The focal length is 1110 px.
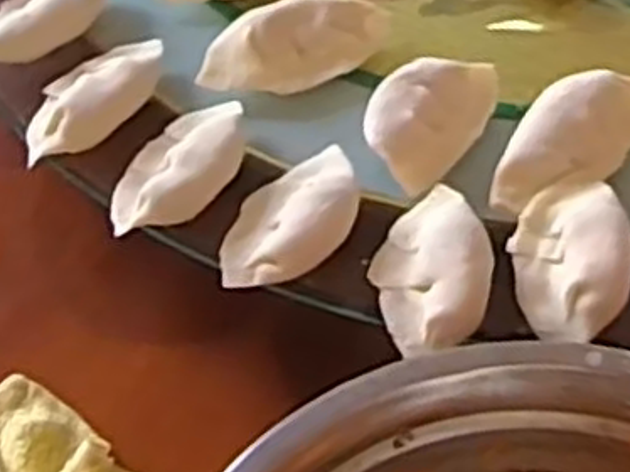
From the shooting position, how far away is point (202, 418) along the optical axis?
433mm

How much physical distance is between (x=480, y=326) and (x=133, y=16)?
0.698 ft

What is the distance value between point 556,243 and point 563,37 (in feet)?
0.388

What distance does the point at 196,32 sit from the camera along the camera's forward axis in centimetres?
48.3

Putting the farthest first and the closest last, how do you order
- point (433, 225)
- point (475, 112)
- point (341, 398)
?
point (475, 112)
point (433, 225)
point (341, 398)

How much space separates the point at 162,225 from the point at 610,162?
17.2 centimetres

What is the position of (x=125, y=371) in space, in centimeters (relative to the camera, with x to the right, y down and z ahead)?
(-7.6, 5.4, 44.0)

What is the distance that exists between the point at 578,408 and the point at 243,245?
132mm

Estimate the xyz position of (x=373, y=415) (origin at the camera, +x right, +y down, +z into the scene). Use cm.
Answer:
(1.9, 5.8, 35.8)

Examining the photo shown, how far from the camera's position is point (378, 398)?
1.169 feet

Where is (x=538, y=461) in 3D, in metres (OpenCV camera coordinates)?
(0.075, 0.075, 0.376)

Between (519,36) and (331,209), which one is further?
(519,36)

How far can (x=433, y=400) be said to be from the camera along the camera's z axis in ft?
1.185

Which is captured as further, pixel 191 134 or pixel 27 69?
pixel 27 69

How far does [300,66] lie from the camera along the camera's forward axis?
1.502 feet

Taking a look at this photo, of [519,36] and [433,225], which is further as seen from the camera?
[519,36]

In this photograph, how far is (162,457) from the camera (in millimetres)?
419

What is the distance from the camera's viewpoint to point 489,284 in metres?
0.387

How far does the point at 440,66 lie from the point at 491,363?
5.37 inches

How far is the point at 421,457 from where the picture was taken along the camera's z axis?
1.220 feet

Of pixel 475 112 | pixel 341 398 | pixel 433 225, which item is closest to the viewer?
pixel 341 398

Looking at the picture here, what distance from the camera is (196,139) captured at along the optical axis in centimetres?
42.6

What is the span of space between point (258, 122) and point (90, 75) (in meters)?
0.071
